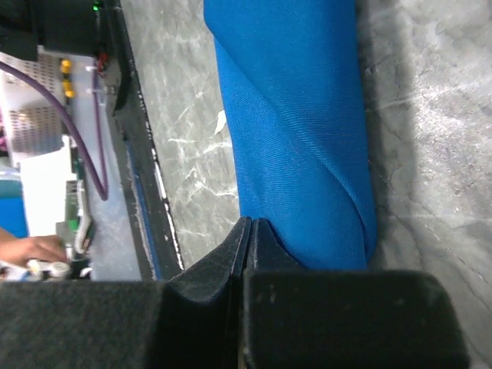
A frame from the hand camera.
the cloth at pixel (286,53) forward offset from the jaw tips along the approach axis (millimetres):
19
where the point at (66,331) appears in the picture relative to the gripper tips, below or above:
below
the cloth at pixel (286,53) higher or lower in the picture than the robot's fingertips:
higher
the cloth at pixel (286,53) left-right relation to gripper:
right
